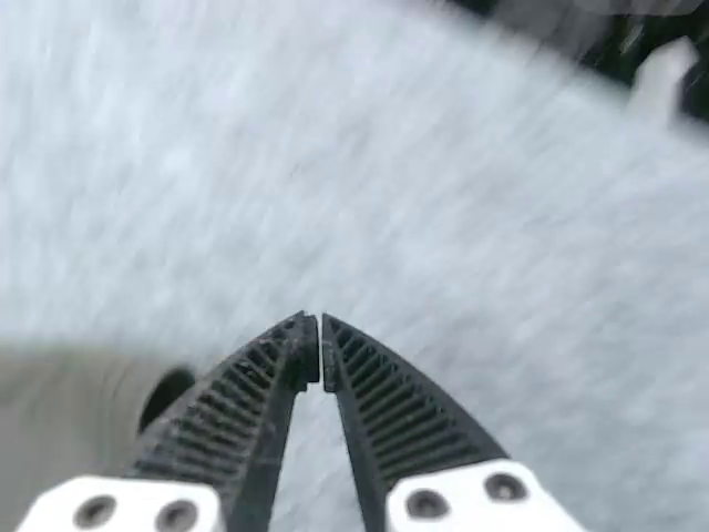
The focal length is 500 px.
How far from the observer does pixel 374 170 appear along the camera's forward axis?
21.5cm

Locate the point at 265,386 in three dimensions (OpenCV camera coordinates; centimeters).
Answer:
(-1.8, 2.7, 10.6)

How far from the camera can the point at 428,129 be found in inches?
8.78

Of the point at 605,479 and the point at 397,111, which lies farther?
the point at 397,111

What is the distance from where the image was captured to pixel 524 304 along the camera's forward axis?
205 millimetres

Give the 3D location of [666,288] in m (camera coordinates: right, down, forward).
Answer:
(0.135, 0.012, 0.215)

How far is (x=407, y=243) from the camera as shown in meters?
0.207

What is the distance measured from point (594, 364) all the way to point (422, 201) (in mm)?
95

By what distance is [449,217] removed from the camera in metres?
0.212

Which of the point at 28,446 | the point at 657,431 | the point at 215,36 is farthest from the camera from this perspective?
the point at 215,36

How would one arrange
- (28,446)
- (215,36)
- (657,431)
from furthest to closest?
(215,36)
(657,431)
(28,446)

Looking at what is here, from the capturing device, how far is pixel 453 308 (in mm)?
201

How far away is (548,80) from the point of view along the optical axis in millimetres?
238

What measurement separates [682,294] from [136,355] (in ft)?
0.731

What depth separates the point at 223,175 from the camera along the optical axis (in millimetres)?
207

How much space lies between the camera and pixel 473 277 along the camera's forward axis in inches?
8.11

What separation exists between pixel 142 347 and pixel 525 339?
14.7cm

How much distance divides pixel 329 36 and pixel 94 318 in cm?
15.8

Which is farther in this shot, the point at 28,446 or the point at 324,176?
the point at 324,176

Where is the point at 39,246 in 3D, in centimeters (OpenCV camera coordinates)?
(-11.7, -0.5, 19.1)

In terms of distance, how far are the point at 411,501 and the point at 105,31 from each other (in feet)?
0.748

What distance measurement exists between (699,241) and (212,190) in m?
0.213

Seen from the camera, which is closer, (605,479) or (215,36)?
(605,479)
